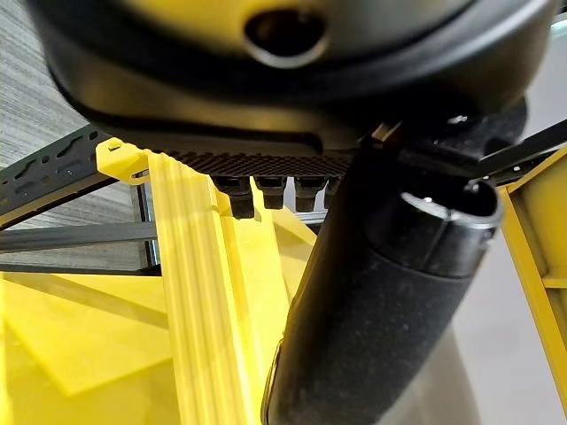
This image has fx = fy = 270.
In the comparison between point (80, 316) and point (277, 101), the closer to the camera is point (277, 101).
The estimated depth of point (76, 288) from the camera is 44.5 centimetres.
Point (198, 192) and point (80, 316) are 42.6 centimetres apart.
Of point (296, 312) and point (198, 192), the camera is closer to point (296, 312).
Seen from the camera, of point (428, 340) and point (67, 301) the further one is point (67, 301).
